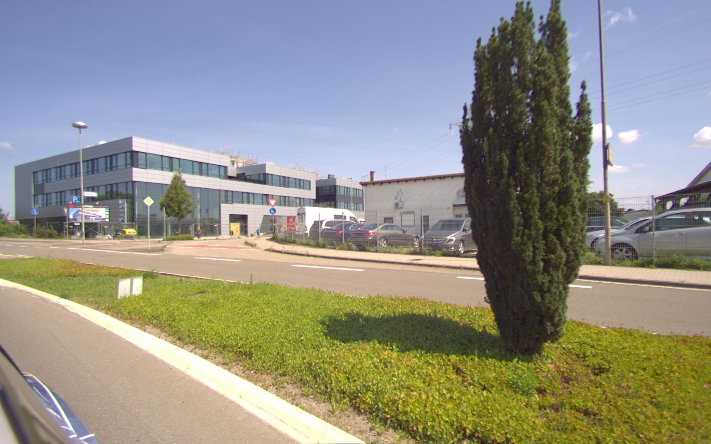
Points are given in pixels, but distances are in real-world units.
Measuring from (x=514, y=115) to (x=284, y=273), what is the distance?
9206 mm

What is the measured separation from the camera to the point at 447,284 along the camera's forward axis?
8994mm

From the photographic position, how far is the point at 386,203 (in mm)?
39823

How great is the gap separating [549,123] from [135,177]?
60.6 metres

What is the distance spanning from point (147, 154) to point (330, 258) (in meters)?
50.8

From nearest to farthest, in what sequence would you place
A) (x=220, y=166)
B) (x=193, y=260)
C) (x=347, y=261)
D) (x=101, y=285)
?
(x=101, y=285) → (x=347, y=261) → (x=193, y=260) → (x=220, y=166)

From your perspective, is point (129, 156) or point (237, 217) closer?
point (129, 156)

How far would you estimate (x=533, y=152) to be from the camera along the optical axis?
126 inches

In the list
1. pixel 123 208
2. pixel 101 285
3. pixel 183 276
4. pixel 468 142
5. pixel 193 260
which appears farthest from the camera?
pixel 123 208

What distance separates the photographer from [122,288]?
8.74 metres

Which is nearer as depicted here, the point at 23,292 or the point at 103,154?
the point at 23,292

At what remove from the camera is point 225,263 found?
49.0 ft

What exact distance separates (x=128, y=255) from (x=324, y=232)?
10623 mm

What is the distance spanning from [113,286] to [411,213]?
3179 cm

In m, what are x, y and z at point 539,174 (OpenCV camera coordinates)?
(1.63, -0.39, 3.17)

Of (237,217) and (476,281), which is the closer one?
(476,281)

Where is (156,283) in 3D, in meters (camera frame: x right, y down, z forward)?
(-5.00, 1.58, 9.55)

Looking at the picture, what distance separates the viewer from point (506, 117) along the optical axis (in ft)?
11.5

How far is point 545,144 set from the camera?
313cm

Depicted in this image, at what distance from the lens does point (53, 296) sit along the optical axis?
8.03 metres

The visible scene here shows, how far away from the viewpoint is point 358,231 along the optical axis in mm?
18269

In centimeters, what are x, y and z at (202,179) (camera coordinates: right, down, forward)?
(-2552, -696, 6379)

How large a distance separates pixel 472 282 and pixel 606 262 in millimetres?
4921
